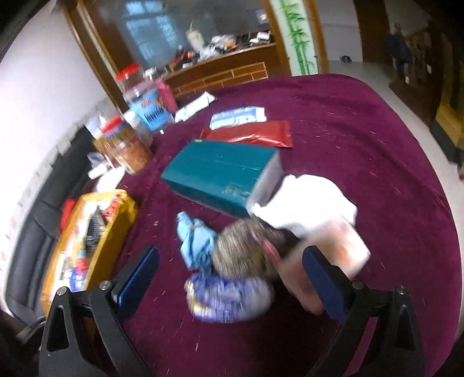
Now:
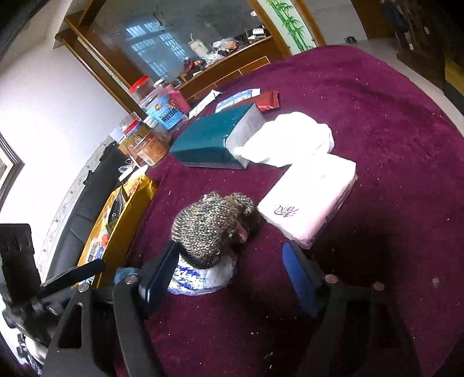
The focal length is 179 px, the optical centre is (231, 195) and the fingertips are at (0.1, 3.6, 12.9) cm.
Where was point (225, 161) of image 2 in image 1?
[235, 214]
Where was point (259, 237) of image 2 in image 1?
[273, 307]
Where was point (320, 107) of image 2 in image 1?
[336, 162]
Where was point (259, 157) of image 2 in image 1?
[278, 222]
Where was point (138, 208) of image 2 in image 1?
[119, 235]
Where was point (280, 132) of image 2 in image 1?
[303, 196]
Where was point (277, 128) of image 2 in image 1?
[300, 189]
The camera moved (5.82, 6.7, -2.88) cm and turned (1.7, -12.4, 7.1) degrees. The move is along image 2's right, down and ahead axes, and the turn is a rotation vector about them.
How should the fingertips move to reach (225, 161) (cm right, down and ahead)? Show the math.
Match in image 1: (235, 214)
Lens distortion: small
Corrected for the turn = (235, 214) rotated by (-1.7, 12.4, -7.1) degrees = (277, 217)
Parallax in y = 217 − 161 = 56 px
Pixels from centre = 217 − 195 = 22 px
Depth = (focal length × move down − pixels from centre × move ahead) ÷ parallax = (179 × 6.7 − 22 × (-2.88)) ÷ 56 = (1199.3 − (-63.36)) ÷ 56 = 1262.66 ÷ 56 = 22.5 cm
Right of the camera = (x − centre x) × depth ÷ focal length = (225 − 231) × 22.5 ÷ 179 = -0.8 cm
Down from the camera = (y − centre y) × depth ÷ focal length = (161 − 195) × 22.5 ÷ 179 = -4.3 cm
Offset = (right, down, depth) − fingertips = (-0.8, -4.3, 22.5) − (0.1, 3.6, 12.9) = (-0.9, -7.9, 9.6) cm
Between the fingers? no
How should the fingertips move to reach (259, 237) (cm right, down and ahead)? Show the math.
Match in image 1: (273, 307)
Lens distortion: too large to triangulate
Estimated depth ≈ 15.7 cm
Right of the camera = (x − centre x) × depth ÷ focal length = (259 − 231) × 15.7 ÷ 179 = 2.5 cm
Down from the camera = (y − centre y) × depth ÷ focal length = (237 − 195) × 15.7 ÷ 179 = 3.7 cm
Offset = (right, down, depth) − fingertips = (2.5, 3.7, 15.7) − (0.1, 3.6, 12.9) = (2.4, 0.1, 2.8) cm
Between the fingers? no
